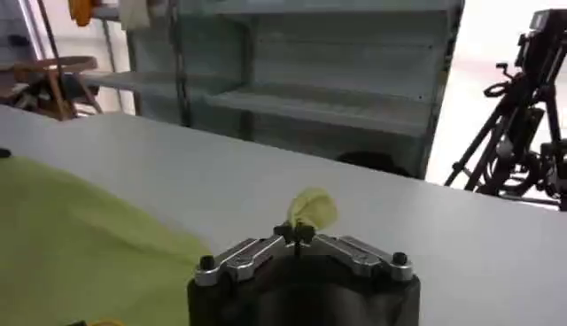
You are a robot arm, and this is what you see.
Camera-to-point (111, 25) range? Measure in centimetres.
227
I'm trying to tell which is farther from the camera, point (81, 68) or point (485, 209).
point (81, 68)
I need the depth offset of point (117, 38) relative to point (152, 59), please. Measure in centimetres.
45
Which one's nearer, point (280, 101) or point (345, 191)?
point (345, 191)
In the actual world, point (280, 101) is how far from point (485, 209)? Measure in centimetres.
92
